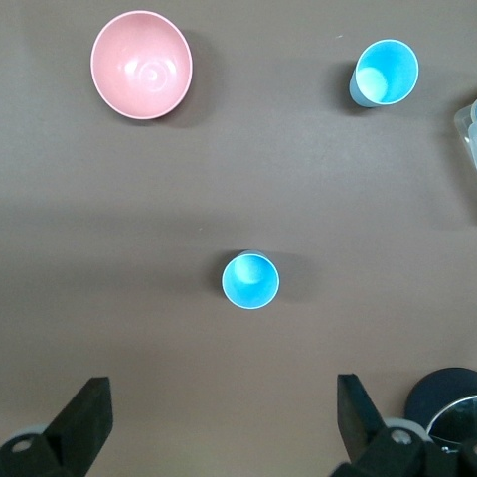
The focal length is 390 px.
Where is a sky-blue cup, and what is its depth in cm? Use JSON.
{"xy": [386, 72], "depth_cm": 53.6}
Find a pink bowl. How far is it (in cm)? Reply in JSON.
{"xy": [141, 55], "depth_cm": 54.4}
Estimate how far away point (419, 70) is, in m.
0.547
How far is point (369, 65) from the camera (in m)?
0.537
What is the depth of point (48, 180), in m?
0.589
